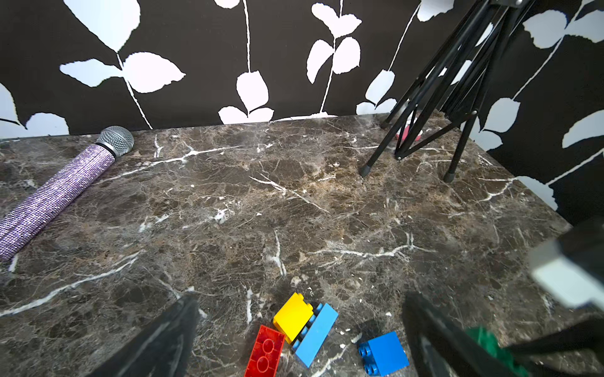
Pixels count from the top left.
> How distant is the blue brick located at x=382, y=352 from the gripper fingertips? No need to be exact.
Roughly 9in
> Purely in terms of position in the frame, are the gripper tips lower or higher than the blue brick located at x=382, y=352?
Higher
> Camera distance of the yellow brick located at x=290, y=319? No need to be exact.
Roughly 10in
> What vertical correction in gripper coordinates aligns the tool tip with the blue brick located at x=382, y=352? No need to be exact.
Down 7in
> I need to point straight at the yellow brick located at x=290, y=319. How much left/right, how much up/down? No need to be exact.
Left 0in, down 6in
